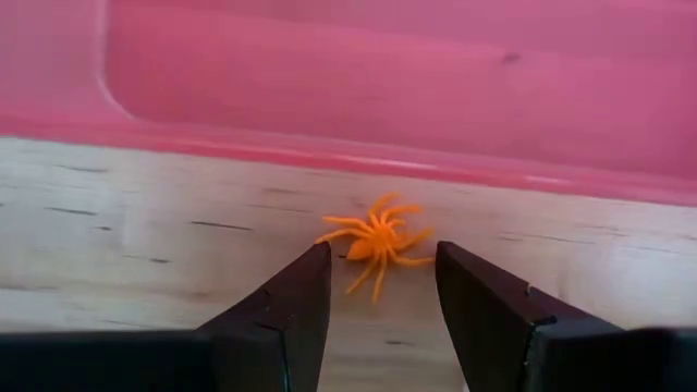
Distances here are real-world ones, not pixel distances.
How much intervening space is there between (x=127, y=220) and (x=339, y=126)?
2.81 inches

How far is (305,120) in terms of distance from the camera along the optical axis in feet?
0.355

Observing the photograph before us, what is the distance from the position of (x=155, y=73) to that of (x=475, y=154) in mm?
101

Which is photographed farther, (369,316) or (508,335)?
(369,316)

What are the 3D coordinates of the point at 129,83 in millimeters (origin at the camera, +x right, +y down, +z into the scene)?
(-69, -34, 106)

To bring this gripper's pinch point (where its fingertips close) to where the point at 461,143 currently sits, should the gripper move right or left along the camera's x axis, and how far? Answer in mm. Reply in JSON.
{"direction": "right", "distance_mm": 22}

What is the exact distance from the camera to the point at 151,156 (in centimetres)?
10.7

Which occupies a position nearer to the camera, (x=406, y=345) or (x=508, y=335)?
(x=508, y=335)

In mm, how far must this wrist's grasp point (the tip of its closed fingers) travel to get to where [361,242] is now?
10

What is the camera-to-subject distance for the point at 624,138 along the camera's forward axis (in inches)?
4.33

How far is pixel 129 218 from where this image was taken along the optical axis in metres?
0.108

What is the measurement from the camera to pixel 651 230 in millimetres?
113

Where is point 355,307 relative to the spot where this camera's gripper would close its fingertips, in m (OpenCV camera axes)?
(-0.010, 0.017, 0.002)

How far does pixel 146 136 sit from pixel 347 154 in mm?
62

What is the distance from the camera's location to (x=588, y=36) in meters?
0.108

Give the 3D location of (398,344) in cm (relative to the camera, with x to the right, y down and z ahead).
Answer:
(1.4, 4.8, 11.2)

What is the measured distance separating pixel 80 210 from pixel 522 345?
125 millimetres

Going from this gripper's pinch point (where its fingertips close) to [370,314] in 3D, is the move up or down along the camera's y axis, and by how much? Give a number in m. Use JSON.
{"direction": "down", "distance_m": 0.019}

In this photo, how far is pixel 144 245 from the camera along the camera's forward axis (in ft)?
0.356

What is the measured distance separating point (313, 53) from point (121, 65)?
0.191ft

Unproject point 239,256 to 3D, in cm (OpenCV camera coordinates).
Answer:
(-3.6, 1.9, 11.0)

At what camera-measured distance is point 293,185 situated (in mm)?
109

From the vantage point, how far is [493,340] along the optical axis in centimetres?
7.0

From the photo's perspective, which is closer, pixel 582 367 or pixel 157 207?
pixel 582 367

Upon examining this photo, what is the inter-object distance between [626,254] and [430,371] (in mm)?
74
